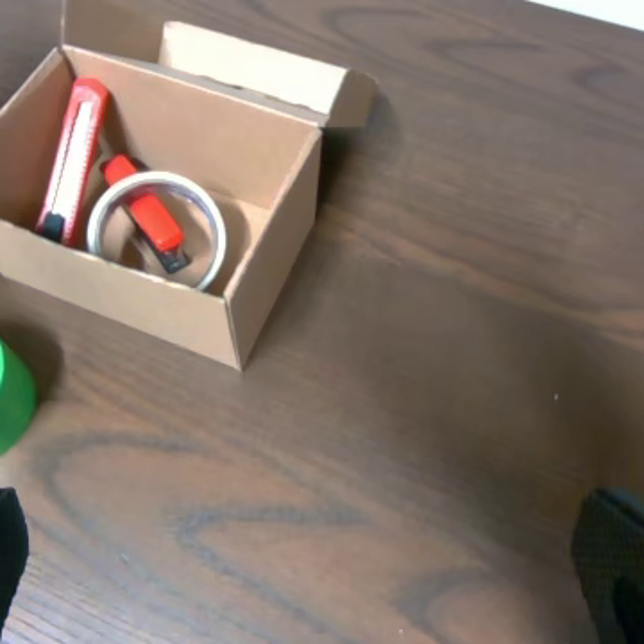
Quick one: left or right to back the gripper off from the box @ (222, 108)? right
what vertical direction in the picture gets the gripper away from the box @ (222, 108), down or up? down
Does forward motion of 0.4 m put the gripper's fingertips on the near side of the point level with the box @ (222, 108)? Yes or no? no
